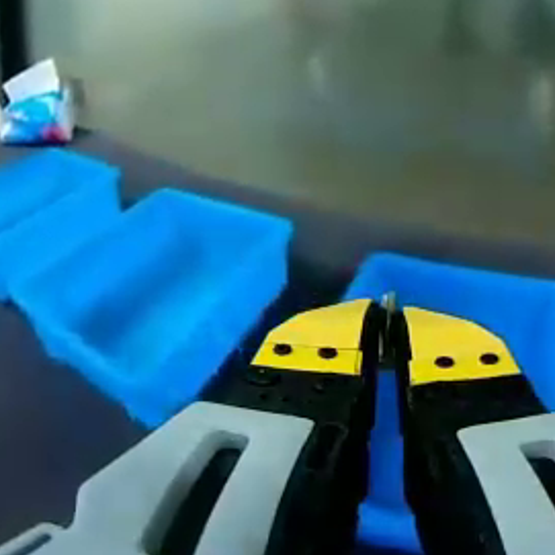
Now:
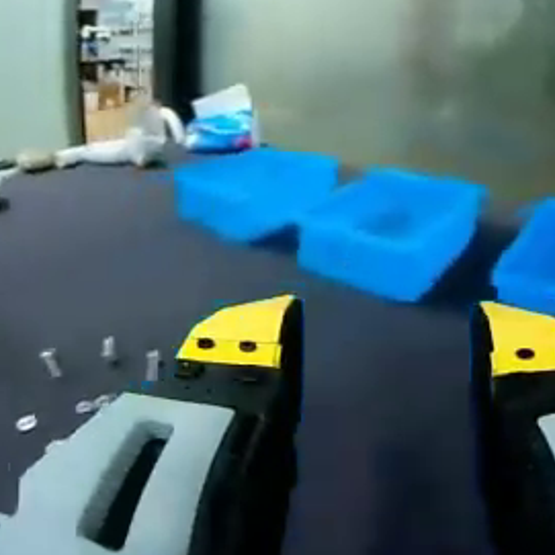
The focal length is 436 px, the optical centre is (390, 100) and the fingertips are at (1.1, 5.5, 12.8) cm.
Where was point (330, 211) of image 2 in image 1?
[91, 262]
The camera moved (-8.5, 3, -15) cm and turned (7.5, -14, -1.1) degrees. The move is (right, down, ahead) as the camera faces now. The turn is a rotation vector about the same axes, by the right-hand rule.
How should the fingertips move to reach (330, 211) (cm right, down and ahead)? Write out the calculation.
Match in image 1: (91, 262)
Lens distortion: too large to triangulate
Estimated depth ≈ 37.9 cm
Right of the camera ≈ -5.4 cm
Down from the camera ≈ 10.0 cm
Offset = (right, down, depth) - fingertips = (-5.4, 10.0, 37.9) - (1.1, 5.5, 12.8) = (-6.5, 4.5, 25.1) cm
Would the fingertips close on that exact spot? no
